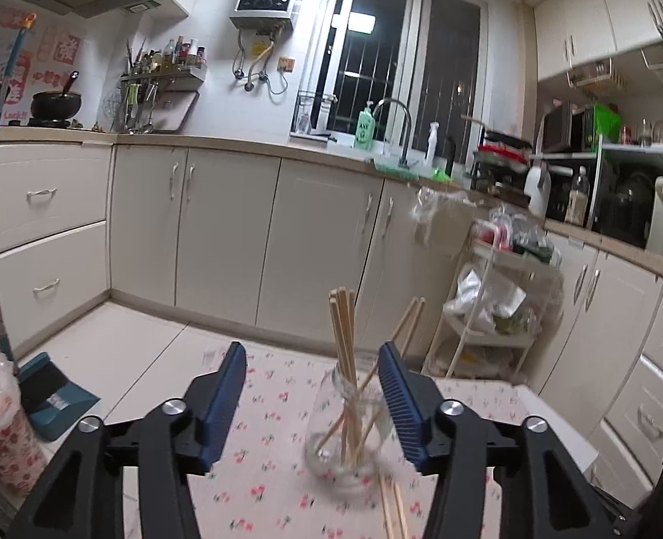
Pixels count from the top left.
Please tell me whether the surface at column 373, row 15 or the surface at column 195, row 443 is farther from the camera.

The surface at column 373, row 15.

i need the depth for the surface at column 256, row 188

41.7 inches.

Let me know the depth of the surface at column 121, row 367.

33.2 inches.

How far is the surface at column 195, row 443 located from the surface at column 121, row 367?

43.0 inches.

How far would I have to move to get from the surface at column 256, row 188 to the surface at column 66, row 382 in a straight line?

35.7 inches.

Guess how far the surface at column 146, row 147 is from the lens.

39.2 inches.

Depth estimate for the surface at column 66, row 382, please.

21.2 inches.

